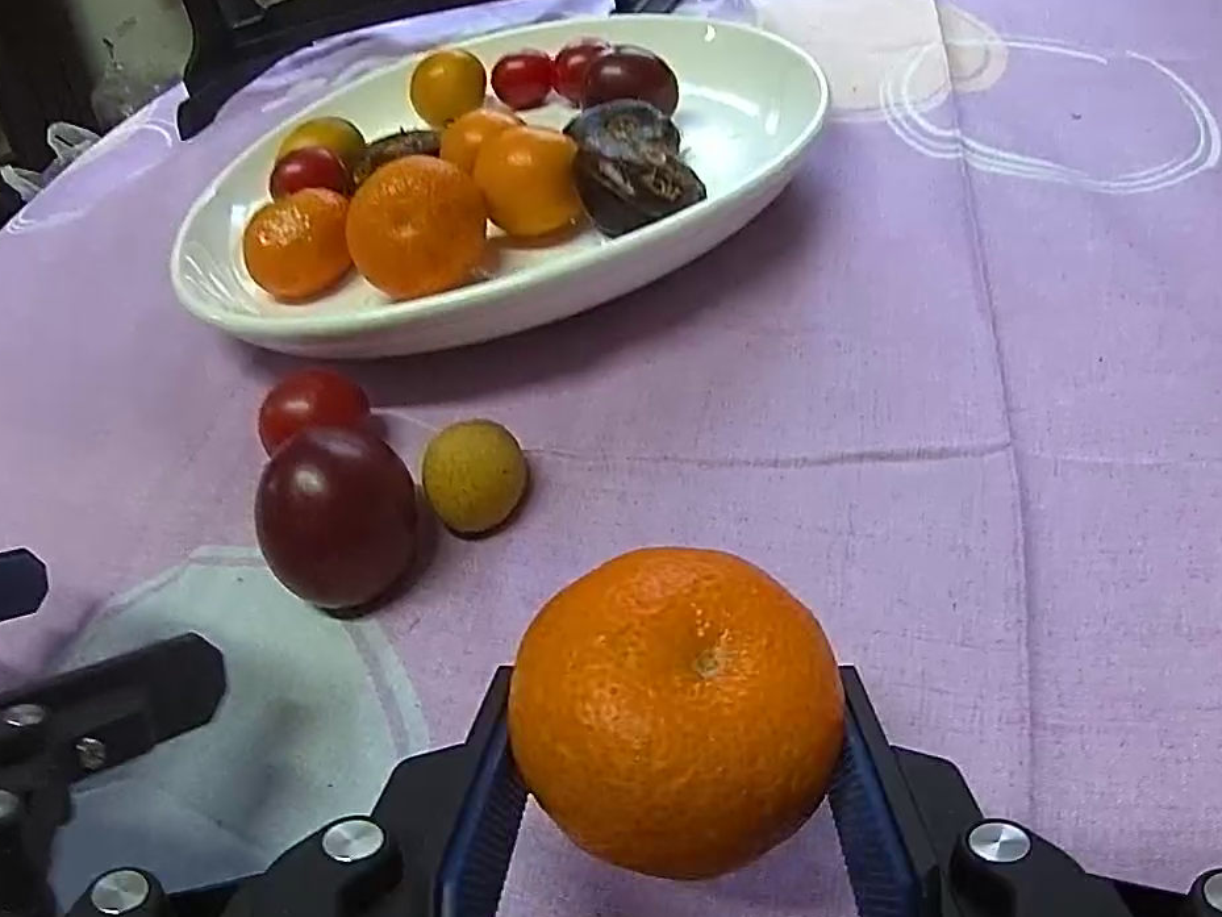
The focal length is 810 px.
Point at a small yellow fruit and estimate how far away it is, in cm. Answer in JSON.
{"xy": [474, 474], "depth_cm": 18.2}
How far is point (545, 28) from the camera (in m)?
0.362
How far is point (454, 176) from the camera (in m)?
0.227
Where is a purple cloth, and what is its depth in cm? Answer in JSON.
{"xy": [1204, 486], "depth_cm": 16.4}
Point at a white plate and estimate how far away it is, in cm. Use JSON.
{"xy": [751, 105], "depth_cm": 30.2}
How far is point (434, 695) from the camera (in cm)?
16.3
